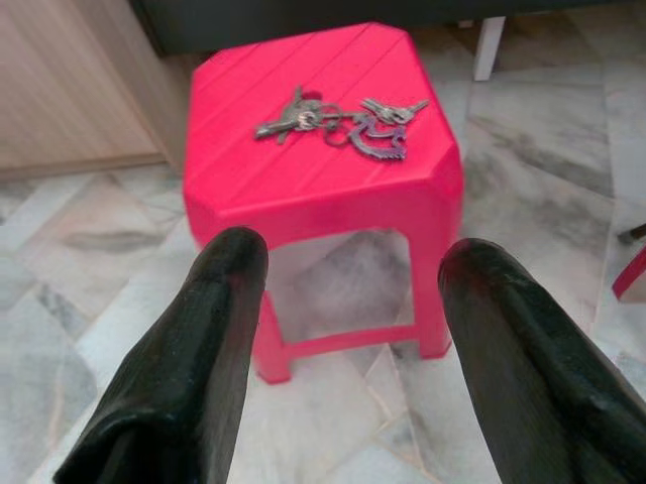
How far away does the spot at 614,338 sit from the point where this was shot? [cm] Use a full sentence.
The spot at 614,338 is at a depth of 69.3 cm.

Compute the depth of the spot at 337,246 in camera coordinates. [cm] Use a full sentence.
The spot at 337,246 has a depth from the camera of 85.9 cm.

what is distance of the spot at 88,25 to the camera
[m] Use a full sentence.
The distance from the camera to the spot at 88,25 is 0.701 m.

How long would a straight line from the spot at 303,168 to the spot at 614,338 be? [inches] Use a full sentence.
The distance from the spot at 303,168 to the spot at 614,338 is 25.1 in.

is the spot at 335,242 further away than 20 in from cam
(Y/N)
Y

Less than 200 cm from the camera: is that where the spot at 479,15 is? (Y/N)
Y

